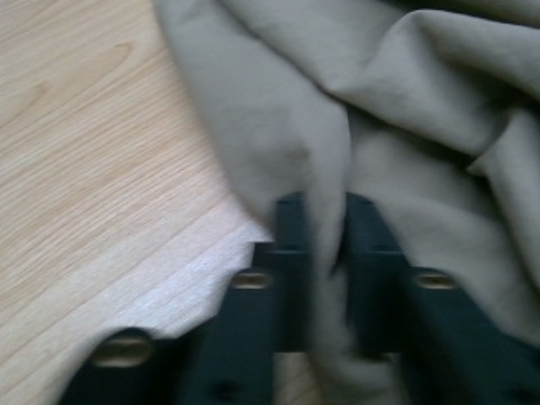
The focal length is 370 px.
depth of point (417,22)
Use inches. 4.6 in
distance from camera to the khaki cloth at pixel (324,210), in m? 0.097 m
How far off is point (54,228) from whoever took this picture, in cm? 13.5 cm
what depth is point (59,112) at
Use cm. 16.1 cm
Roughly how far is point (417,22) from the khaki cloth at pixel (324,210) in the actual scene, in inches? 2.9 in
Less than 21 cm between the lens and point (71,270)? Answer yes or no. Yes
